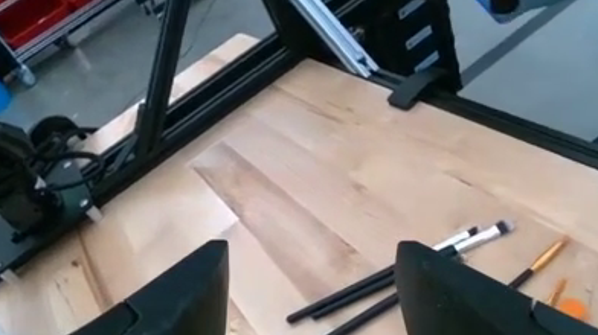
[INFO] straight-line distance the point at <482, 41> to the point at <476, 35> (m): 0.05
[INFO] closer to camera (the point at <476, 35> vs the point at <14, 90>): point at <476, 35>
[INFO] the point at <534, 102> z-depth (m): 1.56
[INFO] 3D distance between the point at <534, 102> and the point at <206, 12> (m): 2.61
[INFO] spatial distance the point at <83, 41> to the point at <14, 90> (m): 0.69
